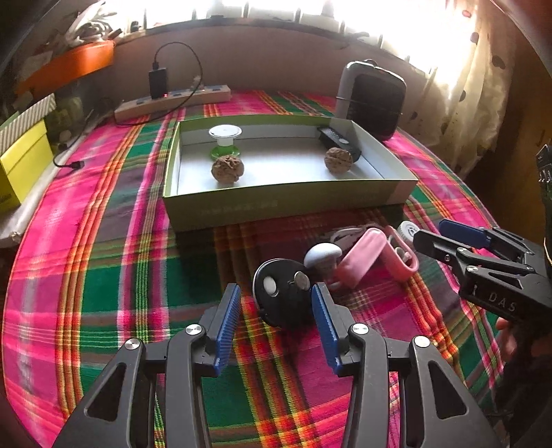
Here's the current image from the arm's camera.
Q: nearer the camera? the green-and-white spool at column 225, row 140 or the black remote at column 338, row 141
A: The green-and-white spool
Q: I want to know how far the green box lid at column 286, row 203 is from the camera. No need to be exact.
A: 161 mm
Q: What's the z-distance of the black round disc at column 281, row 293 from the camera? No need to be exact.
A: 109 mm
